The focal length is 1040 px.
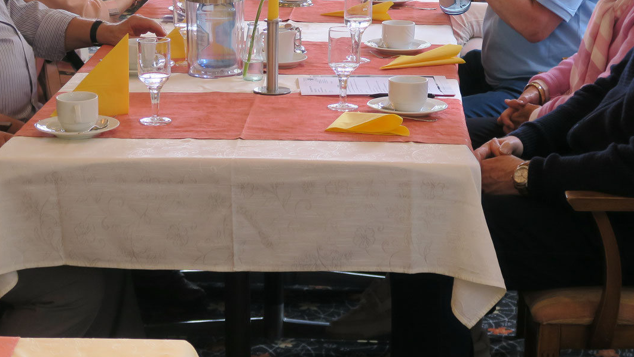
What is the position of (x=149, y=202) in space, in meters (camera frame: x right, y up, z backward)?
(-0.26, -0.04, -1.62)

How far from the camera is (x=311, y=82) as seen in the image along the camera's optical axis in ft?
6.75

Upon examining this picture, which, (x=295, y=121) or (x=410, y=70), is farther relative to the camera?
(x=410, y=70)

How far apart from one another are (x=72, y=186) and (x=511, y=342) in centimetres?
124

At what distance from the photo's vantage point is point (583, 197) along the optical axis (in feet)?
5.46

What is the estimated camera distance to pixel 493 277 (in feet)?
5.25

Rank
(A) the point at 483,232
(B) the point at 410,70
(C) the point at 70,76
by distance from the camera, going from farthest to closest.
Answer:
(C) the point at 70,76, (B) the point at 410,70, (A) the point at 483,232

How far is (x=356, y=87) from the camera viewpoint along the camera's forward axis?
79.6 inches

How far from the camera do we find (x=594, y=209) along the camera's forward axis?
1.66 meters

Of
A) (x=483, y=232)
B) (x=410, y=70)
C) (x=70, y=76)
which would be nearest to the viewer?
(x=483, y=232)

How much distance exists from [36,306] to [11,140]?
34cm

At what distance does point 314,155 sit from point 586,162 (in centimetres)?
48

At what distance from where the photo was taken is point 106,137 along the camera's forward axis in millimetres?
1700

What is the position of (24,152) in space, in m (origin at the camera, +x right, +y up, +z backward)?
(-0.46, 0.04, -1.63)

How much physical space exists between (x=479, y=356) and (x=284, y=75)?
727mm

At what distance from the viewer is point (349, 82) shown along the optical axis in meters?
2.06

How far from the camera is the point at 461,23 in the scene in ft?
9.28

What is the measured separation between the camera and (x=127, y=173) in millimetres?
1600

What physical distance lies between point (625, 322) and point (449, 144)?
41 centimetres

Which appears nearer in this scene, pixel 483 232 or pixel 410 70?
pixel 483 232

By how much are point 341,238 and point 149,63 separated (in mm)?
456

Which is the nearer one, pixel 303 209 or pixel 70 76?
pixel 303 209

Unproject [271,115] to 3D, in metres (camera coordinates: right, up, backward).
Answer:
(-0.08, 0.11, -1.81)
